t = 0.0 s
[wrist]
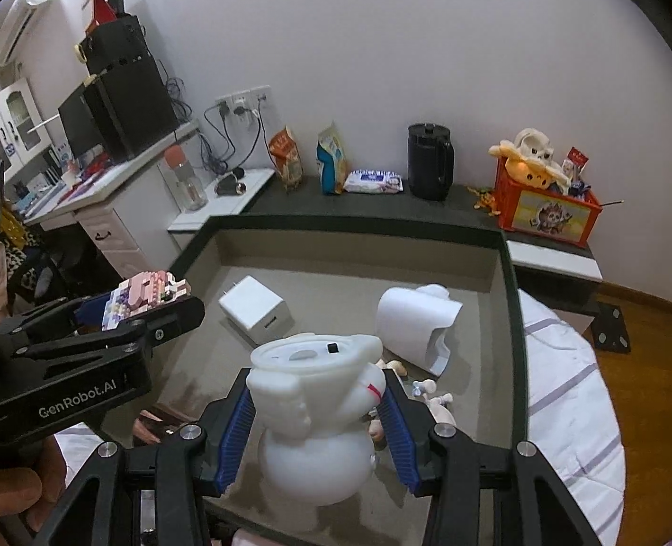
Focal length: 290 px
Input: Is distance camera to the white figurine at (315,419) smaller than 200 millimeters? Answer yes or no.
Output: Yes.
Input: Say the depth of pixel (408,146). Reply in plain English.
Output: Roughly 849 millimeters from the viewpoint.
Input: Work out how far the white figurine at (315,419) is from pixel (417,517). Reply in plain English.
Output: Somewhere around 128 millimeters.
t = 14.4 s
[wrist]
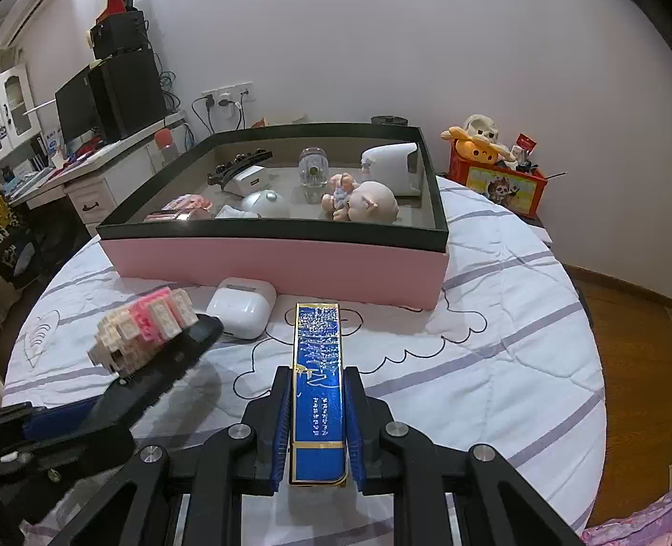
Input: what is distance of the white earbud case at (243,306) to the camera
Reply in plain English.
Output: I'd estimate 172 millimeters.
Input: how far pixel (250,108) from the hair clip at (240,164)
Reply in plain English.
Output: Estimated: 984 millimeters.
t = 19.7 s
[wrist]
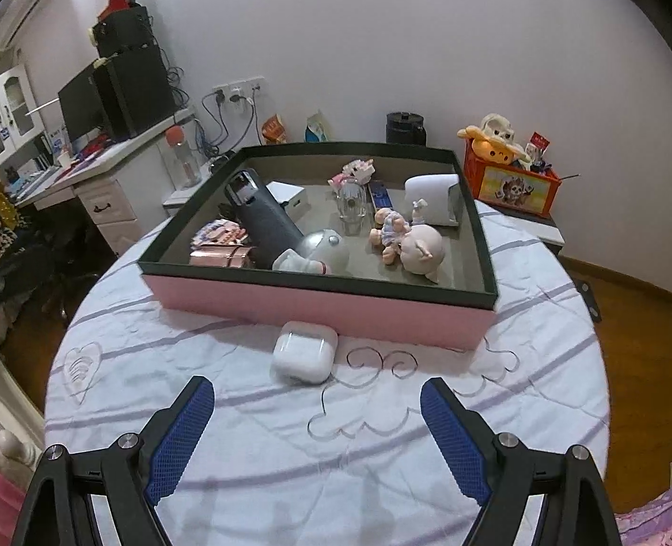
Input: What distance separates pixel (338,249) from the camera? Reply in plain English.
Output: 223 millimeters, roughly.
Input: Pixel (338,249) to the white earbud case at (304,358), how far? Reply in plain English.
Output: Estimated: 85 millimeters.
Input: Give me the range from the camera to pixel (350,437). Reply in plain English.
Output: I'd estimate 162 millimeters.
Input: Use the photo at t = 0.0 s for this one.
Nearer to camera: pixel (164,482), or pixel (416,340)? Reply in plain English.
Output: Should be pixel (164,482).
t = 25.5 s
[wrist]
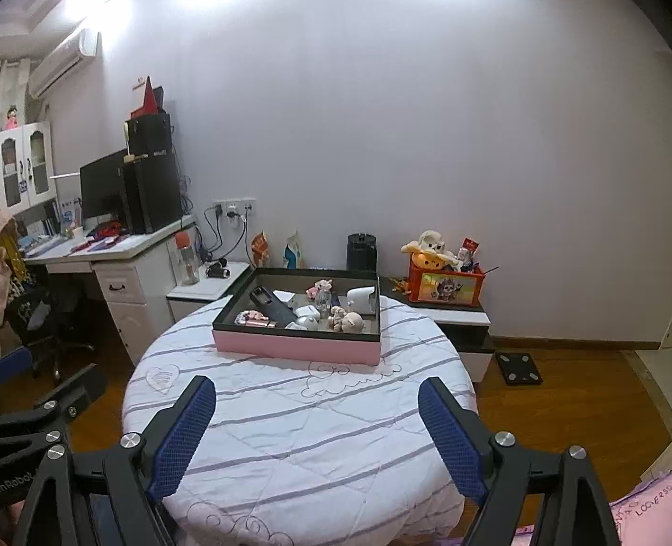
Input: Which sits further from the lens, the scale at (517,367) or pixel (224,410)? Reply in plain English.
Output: Probably the scale at (517,367).
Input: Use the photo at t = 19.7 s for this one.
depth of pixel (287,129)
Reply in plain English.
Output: The camera is 1116 millimeters from pixel (287,129).
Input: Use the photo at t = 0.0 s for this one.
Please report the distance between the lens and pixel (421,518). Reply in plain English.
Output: Around 125 millimeters.
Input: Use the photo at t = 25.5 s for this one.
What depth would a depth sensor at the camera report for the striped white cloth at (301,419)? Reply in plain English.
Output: Roughly 352 millimeters.
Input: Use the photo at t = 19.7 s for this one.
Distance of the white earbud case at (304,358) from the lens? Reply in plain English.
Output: About 187 millimeters.
